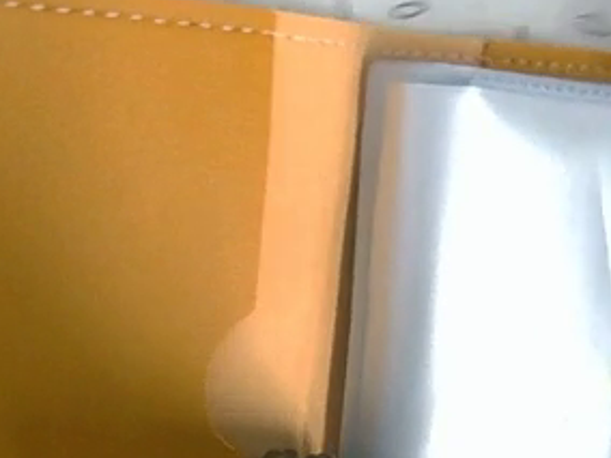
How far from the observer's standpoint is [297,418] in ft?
0.466

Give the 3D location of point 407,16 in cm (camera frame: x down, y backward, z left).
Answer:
(-3.3, -15.2, -1.6)

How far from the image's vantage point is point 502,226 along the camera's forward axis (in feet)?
0.471

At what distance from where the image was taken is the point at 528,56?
16.0cm

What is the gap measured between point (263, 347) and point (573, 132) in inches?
2.31

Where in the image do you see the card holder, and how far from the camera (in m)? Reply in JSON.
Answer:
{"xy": [44, 302], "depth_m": 0.121}

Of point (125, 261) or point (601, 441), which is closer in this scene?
point (125, 261)

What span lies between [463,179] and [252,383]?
0.044 m

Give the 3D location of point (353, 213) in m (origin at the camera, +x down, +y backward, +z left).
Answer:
(-0.002, -0.145, -0.007)

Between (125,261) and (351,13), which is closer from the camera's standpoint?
(125,261)

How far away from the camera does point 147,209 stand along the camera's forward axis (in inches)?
4.96

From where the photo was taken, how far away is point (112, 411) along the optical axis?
0.126 metres

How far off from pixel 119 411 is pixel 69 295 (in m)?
0.018

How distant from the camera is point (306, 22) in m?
0.139

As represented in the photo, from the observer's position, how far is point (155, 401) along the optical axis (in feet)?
0.423

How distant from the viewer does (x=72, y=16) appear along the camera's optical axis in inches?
4.73

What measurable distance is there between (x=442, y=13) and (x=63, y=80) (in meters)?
0.065

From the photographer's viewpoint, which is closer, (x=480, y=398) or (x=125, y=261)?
(x=125, y=261)
